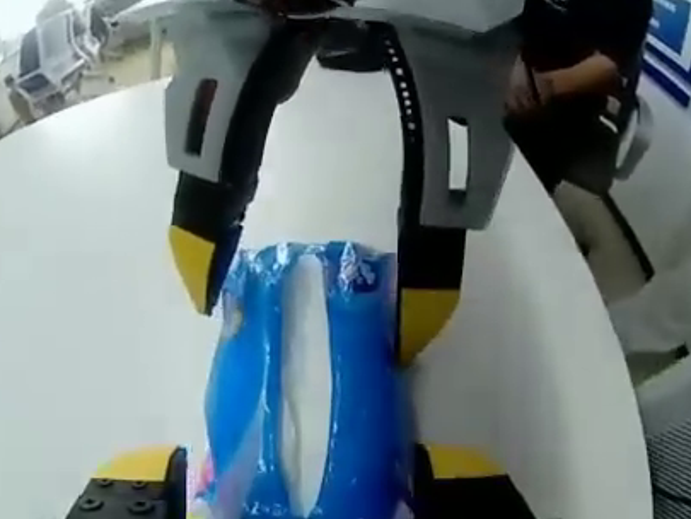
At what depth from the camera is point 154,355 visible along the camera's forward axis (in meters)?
0.192

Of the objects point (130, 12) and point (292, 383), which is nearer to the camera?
point (292, 383)

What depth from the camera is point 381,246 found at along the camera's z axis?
0.809ft

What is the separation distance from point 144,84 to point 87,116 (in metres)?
0.107

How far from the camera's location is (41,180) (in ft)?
1.070

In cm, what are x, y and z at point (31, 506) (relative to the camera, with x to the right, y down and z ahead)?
(-18.9, 15.1, 11.8)

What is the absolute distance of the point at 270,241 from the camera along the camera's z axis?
24.9cm

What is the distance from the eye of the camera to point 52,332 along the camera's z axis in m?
0.198

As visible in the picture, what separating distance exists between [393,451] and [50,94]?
3.245 meters

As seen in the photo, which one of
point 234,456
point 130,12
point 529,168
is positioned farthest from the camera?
point 130,12

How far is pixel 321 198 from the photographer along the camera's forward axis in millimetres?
276

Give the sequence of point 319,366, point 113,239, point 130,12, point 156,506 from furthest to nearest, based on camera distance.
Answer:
point 130,12
point 113,239
point 319,366
point 156,506

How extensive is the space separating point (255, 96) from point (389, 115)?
0.288m

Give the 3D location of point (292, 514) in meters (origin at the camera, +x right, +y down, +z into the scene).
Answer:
(-0.015, 0.086, 0.100)

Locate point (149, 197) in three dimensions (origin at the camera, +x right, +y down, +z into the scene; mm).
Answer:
(-172, -59, 285)

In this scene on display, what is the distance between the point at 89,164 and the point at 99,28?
3.847 meters

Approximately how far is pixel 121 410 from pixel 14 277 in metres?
0.201

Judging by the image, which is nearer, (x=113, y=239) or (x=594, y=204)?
(x=113, y=239)

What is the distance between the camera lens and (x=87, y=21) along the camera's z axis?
2.091 meters

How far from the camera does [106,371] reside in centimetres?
18.3

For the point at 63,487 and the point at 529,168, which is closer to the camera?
the point at 63,487

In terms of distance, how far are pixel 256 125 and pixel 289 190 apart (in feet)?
0.567

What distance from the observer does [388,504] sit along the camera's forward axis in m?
0.107
